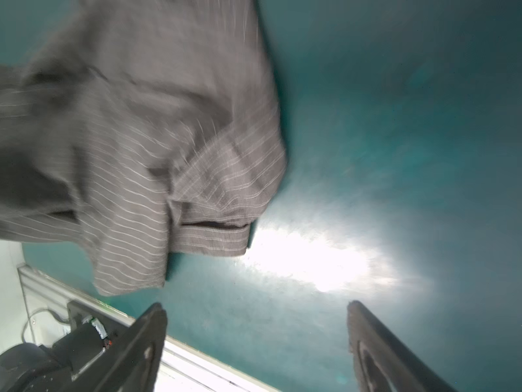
tool tip to the striped fabric at x=114, y=147, in tool frame
Along the gripper's own axes, the striped fabric at x=114, y=147 is offset from the fingertips by 0.176 m to the left, 0.005 m up and 0.225 m forward.
